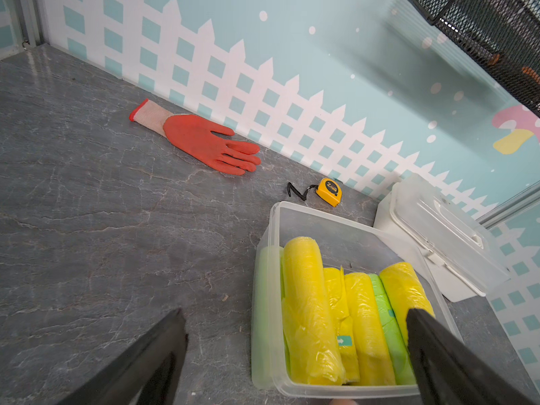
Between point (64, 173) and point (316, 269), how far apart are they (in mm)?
327

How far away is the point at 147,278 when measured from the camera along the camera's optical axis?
27.5cm

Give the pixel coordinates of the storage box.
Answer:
[264, 281]

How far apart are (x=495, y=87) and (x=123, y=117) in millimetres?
737

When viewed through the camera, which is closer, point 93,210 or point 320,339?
point 320,339

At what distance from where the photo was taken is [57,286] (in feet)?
0.79

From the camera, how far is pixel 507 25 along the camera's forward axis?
1.062 feet

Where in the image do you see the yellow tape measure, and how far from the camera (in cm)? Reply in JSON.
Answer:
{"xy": [328, 187], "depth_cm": 50.0}

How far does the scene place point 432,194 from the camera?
0.48m

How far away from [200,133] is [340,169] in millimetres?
368

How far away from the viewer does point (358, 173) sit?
24.07 inches

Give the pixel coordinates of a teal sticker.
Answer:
(343,340)

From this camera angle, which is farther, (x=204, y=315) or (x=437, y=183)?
(x=437, y=183)

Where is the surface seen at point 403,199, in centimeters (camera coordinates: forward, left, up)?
(46.7, -29.4, 0.6)

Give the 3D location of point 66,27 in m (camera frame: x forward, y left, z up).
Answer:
(0.443, 0.363, 0.296)

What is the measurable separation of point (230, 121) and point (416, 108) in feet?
1.41

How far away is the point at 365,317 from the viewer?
0.989 ft

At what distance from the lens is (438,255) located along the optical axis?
0.45 meters

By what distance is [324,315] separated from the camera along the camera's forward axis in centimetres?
23.0

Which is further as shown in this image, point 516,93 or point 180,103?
point 180,103

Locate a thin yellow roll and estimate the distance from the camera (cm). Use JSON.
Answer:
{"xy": [336, 294], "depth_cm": 30.7}
